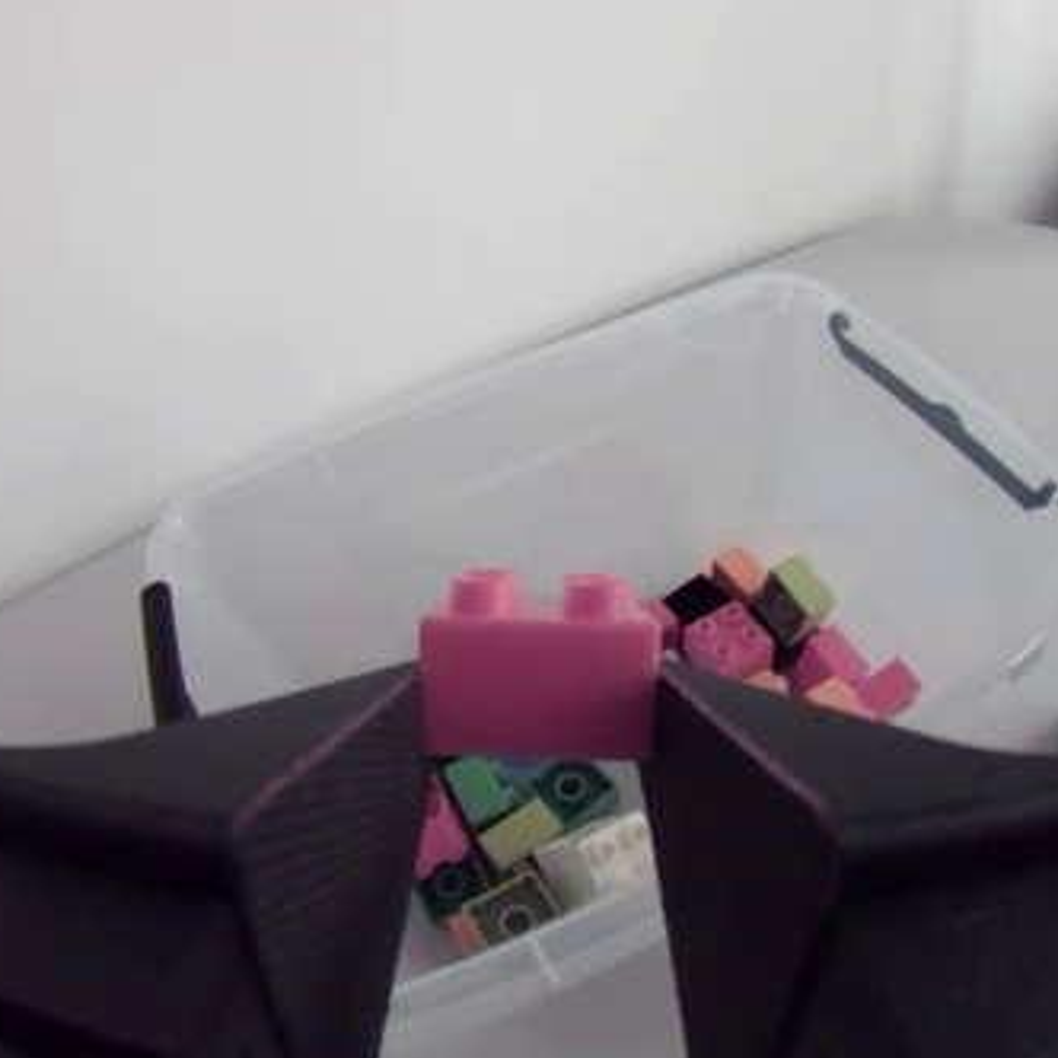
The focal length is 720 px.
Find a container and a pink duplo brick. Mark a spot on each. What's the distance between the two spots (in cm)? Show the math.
Container: at (967, 444), depth ≈ 23.2 cm
Pink duplo brick: at (540, 654), depth ≈ 9.5 cm
Gap in the image plane ≈ 16.3 cm
Depth gap = 23.2 - 9.5 = 13.7 cm
Straight-line distance = √(gap in the image plane² + depth gap²) = √(16.3² + 13.7²) = 21.3 cm
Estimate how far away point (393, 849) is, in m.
0.08
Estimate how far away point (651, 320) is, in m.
0.27
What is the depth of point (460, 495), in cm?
27.7
